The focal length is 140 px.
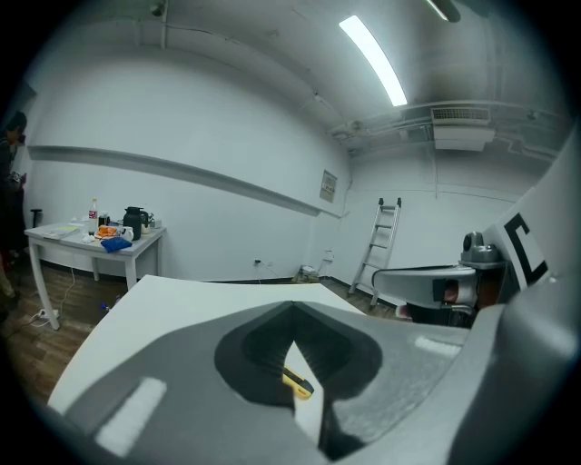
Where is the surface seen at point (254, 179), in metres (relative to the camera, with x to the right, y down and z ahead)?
(-0.494, -0.698, 1.718)

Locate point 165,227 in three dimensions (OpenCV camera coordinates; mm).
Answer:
(-1486, -51, 1278)

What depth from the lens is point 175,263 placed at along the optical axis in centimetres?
138.8

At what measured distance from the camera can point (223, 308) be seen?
38.7cm

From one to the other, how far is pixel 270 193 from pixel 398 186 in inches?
87.72

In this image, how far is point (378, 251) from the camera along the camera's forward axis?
7.173 feet

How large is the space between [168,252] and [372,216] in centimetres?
321.4

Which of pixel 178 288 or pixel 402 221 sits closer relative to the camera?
pixel 178 288

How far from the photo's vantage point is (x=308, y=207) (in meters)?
2.404

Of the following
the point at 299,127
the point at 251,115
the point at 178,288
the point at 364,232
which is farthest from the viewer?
the point at 364,232

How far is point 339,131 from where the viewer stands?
2.120 metres

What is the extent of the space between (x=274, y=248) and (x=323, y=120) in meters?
2.396

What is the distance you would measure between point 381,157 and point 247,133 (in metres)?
2.478

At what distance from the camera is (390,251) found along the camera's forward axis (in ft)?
6.605

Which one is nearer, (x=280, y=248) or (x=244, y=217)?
(x=244, y=217)

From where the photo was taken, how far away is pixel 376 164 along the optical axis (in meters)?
2.322

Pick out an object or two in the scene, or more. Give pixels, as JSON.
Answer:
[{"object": "knife", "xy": [297, 382]}]

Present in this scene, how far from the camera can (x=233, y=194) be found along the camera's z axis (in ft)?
5.563
